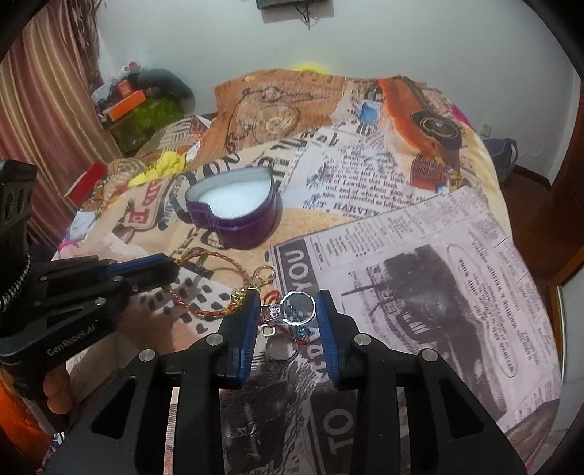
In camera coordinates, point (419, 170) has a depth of 0.241 metres.
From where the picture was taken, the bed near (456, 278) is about 0.145 metres away.
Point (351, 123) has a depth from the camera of 0.379 metres.
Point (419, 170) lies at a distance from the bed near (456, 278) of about 0.157 metres.
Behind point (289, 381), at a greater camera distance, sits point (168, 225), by 0.162 metres.
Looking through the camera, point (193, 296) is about 0.171 metres away.
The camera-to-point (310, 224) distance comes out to 0.217 metres.
